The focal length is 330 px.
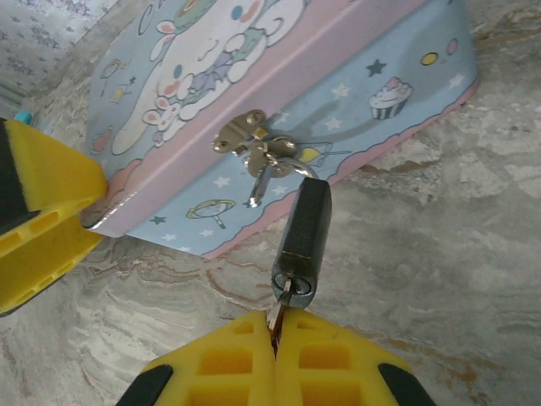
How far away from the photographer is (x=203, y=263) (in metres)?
0.199

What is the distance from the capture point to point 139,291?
22.9 cm

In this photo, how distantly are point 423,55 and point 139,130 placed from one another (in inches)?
4.50

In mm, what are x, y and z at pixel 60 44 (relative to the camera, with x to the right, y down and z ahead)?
(-406, -305, 627)

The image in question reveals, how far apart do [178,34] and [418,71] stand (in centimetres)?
10.6

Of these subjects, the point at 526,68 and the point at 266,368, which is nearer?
the point at 266,368

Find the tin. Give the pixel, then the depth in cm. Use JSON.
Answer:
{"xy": [355, 77], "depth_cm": 11.2}

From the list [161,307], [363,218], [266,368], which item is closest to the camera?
[266,368]

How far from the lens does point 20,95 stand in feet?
2.409

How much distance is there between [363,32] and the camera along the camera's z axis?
3.86 inches

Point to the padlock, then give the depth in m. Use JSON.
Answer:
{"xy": [303, 237], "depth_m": 0.087}

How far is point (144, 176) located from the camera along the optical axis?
126 millimetres

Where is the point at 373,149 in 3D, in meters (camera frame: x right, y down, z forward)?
(0.045, -0.024, 0.147)

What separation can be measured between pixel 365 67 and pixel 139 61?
119 millimetres

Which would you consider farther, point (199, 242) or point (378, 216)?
point (199, 242)

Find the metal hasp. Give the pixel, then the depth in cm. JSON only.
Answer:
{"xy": [241, 135], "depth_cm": 11.7}

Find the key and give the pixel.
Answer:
(279, 309)

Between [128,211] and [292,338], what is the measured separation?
0.305 ft

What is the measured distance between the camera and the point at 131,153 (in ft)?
0.455

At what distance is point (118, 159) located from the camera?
144 millimetres

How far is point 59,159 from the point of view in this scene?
12.0 cm
